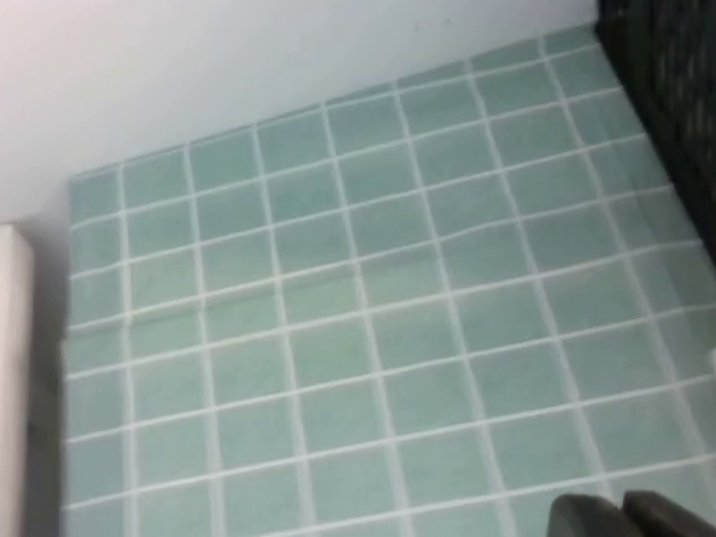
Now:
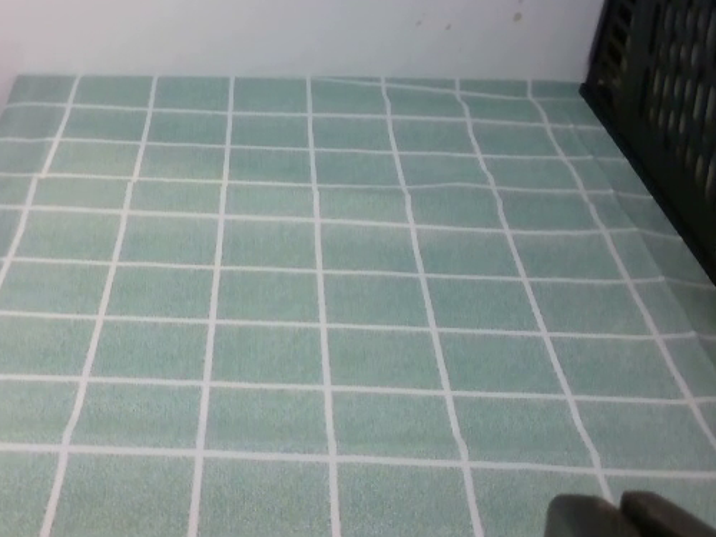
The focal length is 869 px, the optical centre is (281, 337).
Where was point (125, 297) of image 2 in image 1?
[230, 446]
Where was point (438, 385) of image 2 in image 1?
[494, 488]
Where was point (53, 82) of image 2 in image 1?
[102, 183]
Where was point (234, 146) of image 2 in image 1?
[275, 225]
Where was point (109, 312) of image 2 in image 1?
[223, 467]
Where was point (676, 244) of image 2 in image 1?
[694, 251]
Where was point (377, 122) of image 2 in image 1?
[399, 150]
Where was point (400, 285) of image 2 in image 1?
[448, 374]
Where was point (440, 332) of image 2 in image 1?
[488, 424]
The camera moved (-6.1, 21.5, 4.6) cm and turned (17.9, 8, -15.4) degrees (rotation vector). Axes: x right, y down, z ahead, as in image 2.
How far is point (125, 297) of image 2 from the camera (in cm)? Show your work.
Match in image 1: (230, 446)
Lens distortion: small
With the camera's turn undone = (230, 446) rotated by (-17.9, -8, 15.4) degrees = (26, 708)
Disparity in y = 708 − 297 = 411 px
Pixels from centre = 708 − 337 = 371 px
Depth = (focal length × move down − pixels from centre × move ahead) ÷ disparity = (869 × 21.5 − 371 × 4.6) ÷ 411 = (18683.5 − 1706.6) ÷ 411 = 16976.9 ÷ 411 = 41.3 cm
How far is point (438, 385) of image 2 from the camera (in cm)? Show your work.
Match in image 1: (494, 488)
Lens distortion: small
With the camera's turn undone = (494, 488) rotated by (-17.9, -8, 15.4) degrees = (296, 827)
Disparity in y = 827 − 385 = 442 px
Pixels from centre = 827 − 337 = 490 px
Depth = (focal length × move down − pixels from centre × move ahead) ÷ disparity = (869 × 21.5 − 490 × 4.6) ÷ 442 = (18683.5 − 2254) ÷ 442 = 16429.5 ÷ 442 = 37.2 cm
